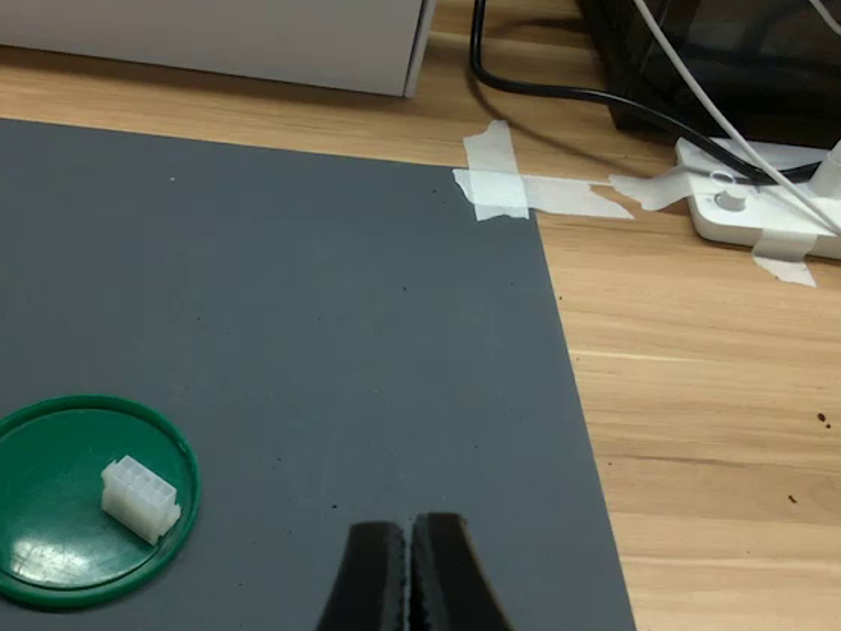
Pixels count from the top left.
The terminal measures 2.0 centimeters across.
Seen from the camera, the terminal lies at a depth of 32.1 centimeters.
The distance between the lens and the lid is 31.9 centimeters.
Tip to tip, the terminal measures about 3.1 centimeters.
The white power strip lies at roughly 50.5 centimeters from the camera.
